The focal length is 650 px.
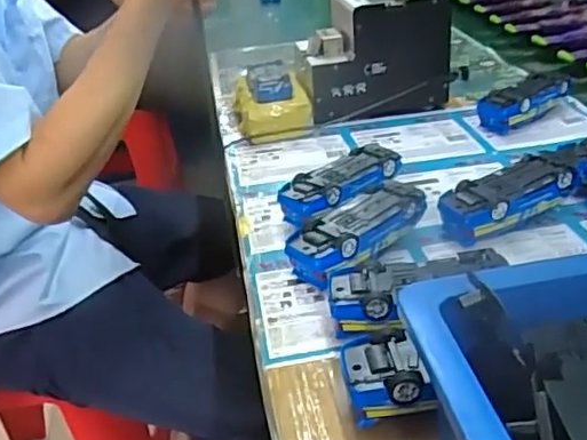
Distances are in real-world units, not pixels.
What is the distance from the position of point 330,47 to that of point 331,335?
1.569 ft

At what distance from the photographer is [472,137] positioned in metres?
0.770

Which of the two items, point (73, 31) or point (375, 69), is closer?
point (375, 69)

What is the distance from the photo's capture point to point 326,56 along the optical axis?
834 mm

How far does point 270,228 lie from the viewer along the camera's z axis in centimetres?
62.4

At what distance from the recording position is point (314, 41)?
0.863 metres

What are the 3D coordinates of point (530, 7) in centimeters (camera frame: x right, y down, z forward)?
(47.1, -42.3, 128.3)

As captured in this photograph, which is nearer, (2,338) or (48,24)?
(2,338)

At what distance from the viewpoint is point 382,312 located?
445mm

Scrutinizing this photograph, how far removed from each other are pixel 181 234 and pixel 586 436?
914 mm

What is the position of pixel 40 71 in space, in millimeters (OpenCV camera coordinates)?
(-357, -210, 919)

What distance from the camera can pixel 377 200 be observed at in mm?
564

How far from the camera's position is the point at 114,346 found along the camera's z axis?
2.553 ft

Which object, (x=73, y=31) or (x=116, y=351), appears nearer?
(x=116, y=351)

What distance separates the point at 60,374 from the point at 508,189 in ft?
1.844

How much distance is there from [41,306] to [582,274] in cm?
63.9

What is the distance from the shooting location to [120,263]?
2.918ft

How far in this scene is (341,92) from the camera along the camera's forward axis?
2.702ft

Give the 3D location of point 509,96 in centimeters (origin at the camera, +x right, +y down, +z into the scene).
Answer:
(25.6, -14.6, 76.5)

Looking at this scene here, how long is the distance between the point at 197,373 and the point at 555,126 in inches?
20.50

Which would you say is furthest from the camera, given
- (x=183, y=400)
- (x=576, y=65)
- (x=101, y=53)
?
(x=576, y=65)

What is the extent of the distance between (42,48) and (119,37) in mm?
311

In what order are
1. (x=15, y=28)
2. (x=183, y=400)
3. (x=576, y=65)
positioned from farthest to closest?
(x=576, y=65) > (x=15, y=28) > (x=183, y=400)
